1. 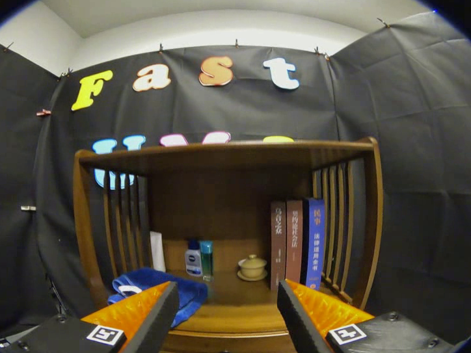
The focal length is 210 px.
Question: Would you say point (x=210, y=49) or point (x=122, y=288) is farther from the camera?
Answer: Point (x=210, y=49)

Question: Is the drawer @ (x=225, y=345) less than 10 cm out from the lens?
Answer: No

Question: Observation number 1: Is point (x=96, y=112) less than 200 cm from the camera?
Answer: Yes

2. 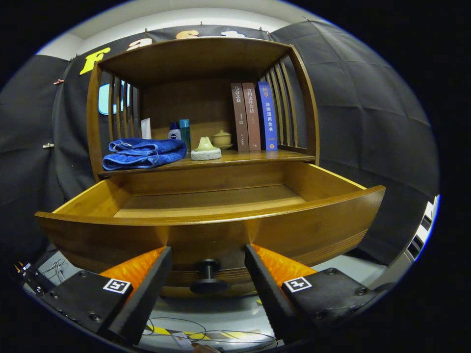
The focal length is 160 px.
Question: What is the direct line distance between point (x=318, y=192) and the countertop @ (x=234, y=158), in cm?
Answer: 21.1 cm

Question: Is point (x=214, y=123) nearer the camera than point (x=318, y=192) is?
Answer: No

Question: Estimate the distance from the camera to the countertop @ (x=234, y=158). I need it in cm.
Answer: 36.5 cm

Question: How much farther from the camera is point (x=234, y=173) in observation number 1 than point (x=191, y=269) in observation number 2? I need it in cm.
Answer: 54.2 cm

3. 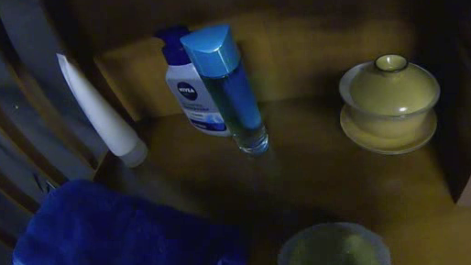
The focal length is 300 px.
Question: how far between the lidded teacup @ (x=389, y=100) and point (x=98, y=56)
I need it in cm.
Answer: 32.9 cm

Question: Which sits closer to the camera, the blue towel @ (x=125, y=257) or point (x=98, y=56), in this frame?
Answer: The blue towel @ (x=125, y=257)

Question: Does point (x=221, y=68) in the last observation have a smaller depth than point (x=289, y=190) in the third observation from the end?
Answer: Yes

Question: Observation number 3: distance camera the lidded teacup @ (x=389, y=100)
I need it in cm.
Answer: 19.7 cm

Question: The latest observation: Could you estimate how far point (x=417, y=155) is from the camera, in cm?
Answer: 21.9 cm

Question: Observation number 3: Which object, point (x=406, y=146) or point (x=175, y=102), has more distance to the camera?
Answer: Point (x=175, y=102)

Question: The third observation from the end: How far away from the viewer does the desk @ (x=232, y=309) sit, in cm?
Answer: 37.9 cm

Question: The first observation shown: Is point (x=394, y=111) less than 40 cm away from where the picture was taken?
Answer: No

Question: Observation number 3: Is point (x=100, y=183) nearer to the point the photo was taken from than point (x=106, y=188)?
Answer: No

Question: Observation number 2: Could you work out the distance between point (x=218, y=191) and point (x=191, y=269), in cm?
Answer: 32.8 cm

